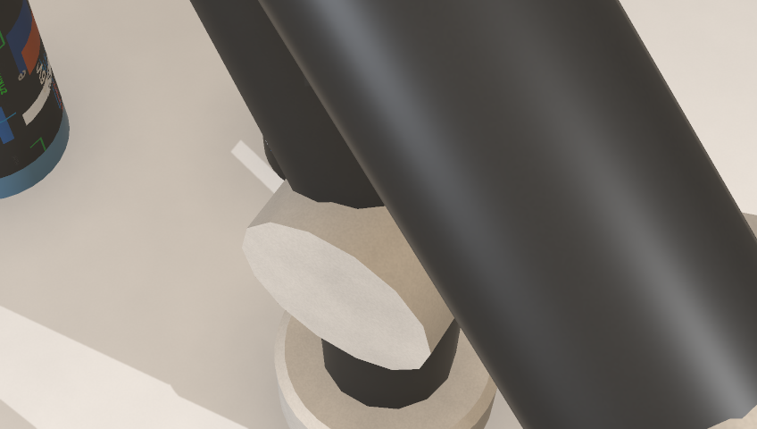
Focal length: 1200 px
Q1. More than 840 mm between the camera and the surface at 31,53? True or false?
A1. False.

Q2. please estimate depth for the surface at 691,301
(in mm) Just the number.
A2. 182

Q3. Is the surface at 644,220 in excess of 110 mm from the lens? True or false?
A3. True.

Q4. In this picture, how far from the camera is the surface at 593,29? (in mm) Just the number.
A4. 181

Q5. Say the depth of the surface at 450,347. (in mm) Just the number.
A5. 421

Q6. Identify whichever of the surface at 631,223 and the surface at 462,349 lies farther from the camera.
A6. surface at 462,349

